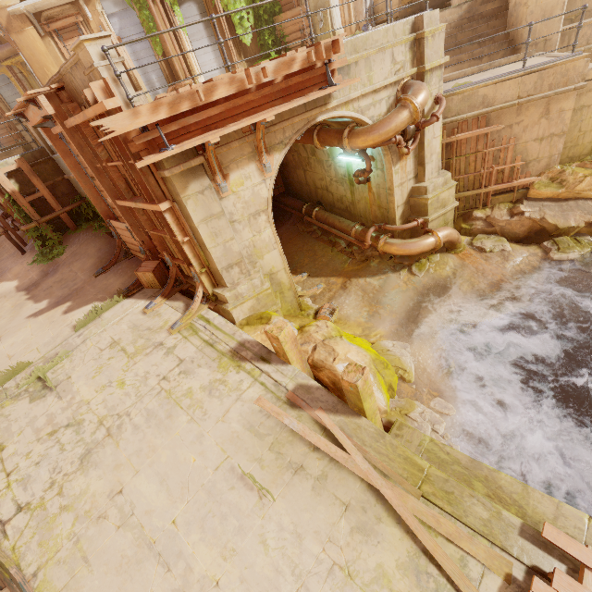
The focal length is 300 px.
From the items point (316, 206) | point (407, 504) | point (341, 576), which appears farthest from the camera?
point (316, 206)

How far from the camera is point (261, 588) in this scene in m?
3.96

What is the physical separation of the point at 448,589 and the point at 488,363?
5.31 metres

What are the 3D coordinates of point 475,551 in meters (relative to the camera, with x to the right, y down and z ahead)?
(2.40, 3.41, 3.95)

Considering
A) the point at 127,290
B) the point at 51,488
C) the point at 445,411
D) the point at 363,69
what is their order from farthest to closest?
the point at 127,290
the point at 363,69
the point at 445,411
the point at 51,488

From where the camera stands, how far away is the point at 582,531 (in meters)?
4.27

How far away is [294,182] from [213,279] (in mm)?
9252

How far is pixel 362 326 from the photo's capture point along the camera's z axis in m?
8.73

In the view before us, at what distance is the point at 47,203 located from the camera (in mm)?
10930

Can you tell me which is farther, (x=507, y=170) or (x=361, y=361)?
(x=507, y=170)

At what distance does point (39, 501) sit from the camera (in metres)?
5.09

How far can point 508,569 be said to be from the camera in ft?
12.4

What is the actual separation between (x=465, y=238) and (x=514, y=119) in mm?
3622

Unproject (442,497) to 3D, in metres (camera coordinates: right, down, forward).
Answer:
(2.19, 3.00, 4.42)

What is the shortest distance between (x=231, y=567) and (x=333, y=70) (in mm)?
9198

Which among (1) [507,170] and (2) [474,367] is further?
(1) [507,170]

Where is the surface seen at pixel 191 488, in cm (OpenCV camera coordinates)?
(-175, 321, 493)

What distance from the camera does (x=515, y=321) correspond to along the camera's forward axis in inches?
325

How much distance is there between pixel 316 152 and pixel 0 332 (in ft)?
39.5

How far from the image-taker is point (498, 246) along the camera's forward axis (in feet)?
32.1

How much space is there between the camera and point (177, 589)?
4.07m

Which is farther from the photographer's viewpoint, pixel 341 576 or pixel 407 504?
pixel 407 504

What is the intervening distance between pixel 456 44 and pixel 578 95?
4357mm
